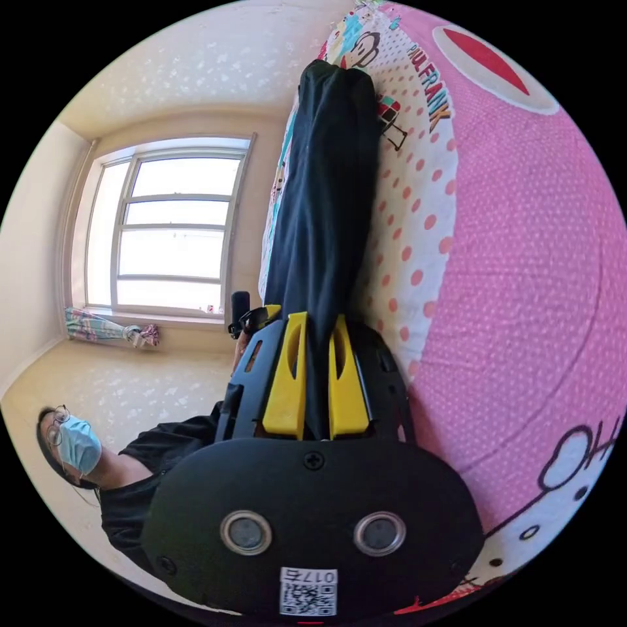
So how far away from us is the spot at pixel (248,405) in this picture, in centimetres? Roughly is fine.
7cm
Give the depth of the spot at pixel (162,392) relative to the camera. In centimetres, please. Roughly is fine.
101cm
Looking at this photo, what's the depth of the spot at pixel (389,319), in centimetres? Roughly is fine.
10cm
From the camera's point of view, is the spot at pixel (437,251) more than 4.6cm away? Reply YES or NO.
YES
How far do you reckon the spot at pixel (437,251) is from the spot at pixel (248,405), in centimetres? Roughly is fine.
10cm
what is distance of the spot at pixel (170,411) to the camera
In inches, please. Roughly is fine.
35in
